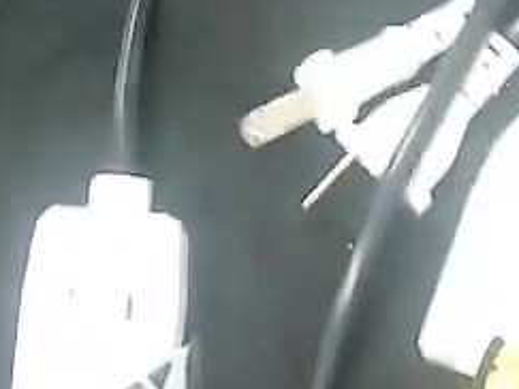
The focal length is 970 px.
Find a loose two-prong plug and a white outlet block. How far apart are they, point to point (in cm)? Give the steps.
Loose two-prong plug: at (372, 86), depth ≈ 20.0 cm
White outlet block: at (97, 298), depth ≈ 19.2 cm
Difference in the image plane ≈ 7.0 cm
Depth difference = 20.0 − 19.2 = 0.8 cm
Distance = √(difference in the image plane² + depth difference²) = √(7.0² + 0.8²) = 7.0 cm
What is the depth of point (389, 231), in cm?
20.0
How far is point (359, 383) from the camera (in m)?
0.202
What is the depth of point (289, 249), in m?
0.204
